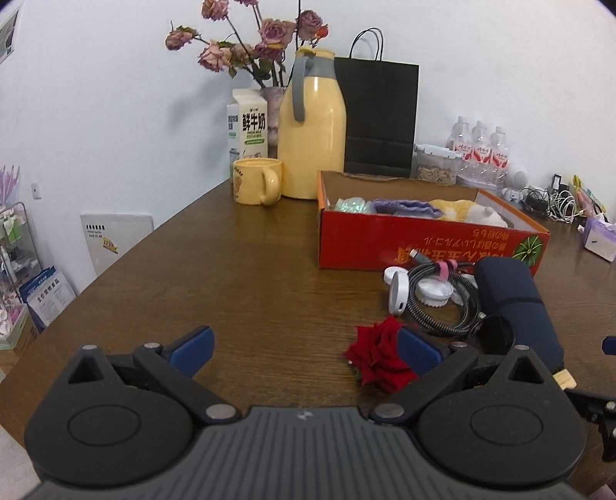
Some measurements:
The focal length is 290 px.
<question>What depth would a depth sensor at the camera report for the red fabric rose at x=379, y=358?</question>
<answer>180 millimeters</answer>
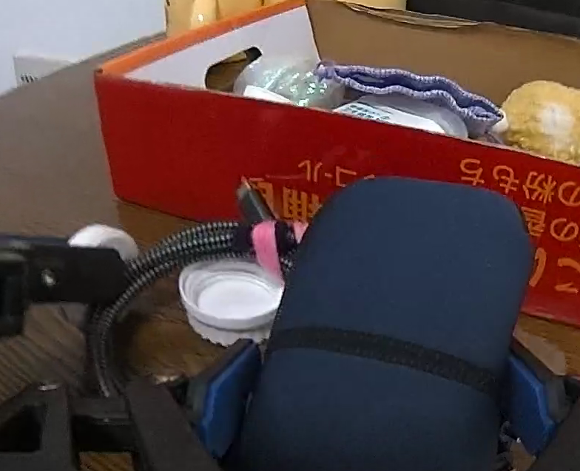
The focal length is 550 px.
<question>What depth would a depth sensor at the camera report for the soft dark-blue pouch at x=398, y=316?</question>
<answer>114 millimeters</answer>
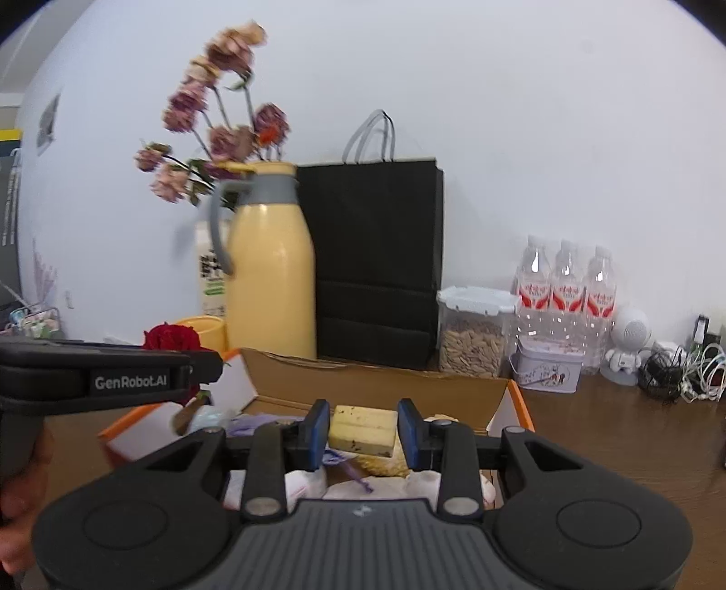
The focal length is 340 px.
<question>What depth would a depth sensor at the camera report for the pale block at x=360, y=430?</question>
<answer>131 millimeters</answer>
